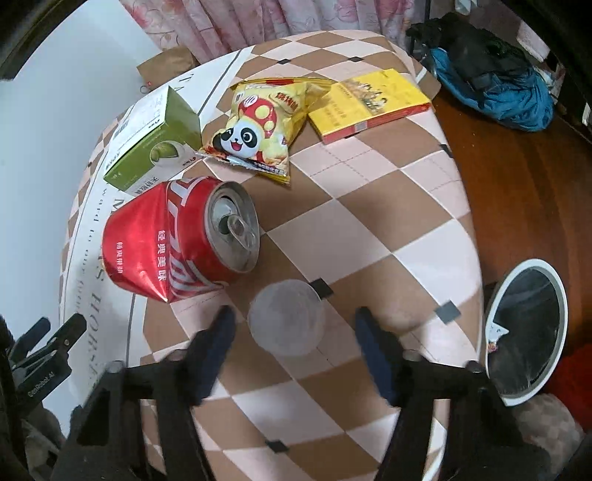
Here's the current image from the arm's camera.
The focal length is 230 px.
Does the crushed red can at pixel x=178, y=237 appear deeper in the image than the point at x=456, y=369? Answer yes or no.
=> yes
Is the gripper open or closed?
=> The gripper is open, with its two fingers spread apart.
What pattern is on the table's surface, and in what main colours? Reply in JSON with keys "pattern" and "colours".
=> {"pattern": "diamond checks", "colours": ["brown", "white"]}
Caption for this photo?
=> A dented red drink can, snack packaging and a translucent round object sit on a table in front of a black gripper.
